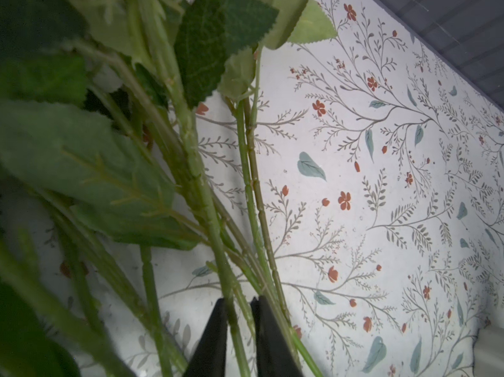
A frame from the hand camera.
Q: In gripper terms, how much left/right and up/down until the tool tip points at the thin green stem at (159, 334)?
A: Left: 4.2 cm and down: 2.7 cm.
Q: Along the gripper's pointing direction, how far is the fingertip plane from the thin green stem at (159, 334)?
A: Approx. 0.7 cm.
